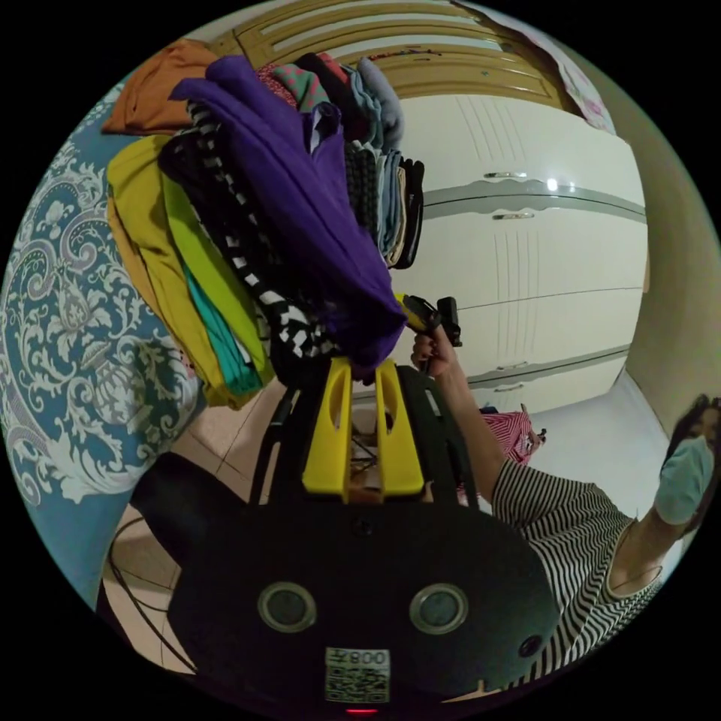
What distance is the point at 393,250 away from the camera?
0.512 metres
